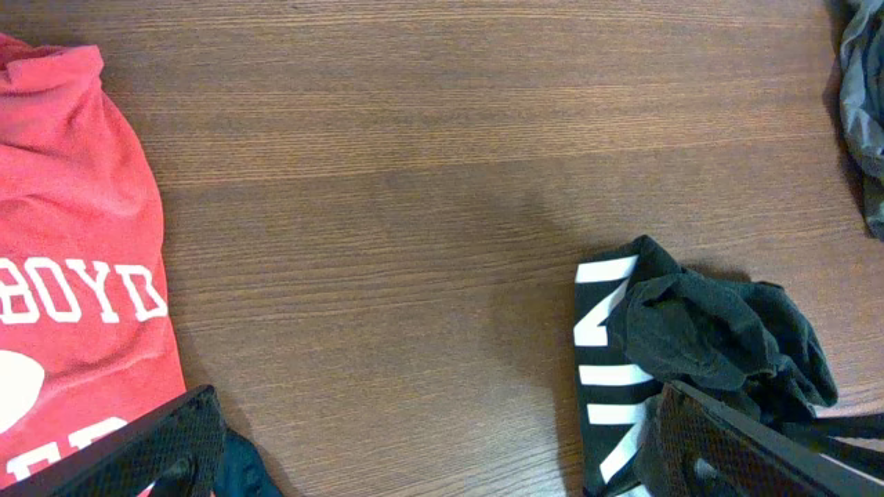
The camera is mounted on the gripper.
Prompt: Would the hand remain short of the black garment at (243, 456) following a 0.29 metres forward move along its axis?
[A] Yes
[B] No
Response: [B] No

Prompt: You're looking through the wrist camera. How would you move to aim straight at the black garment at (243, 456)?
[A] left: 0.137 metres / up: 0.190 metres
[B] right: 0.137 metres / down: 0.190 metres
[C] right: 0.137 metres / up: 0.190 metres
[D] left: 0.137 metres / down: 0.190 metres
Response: [D] left: 0.137 metres / down: 0.190 metres

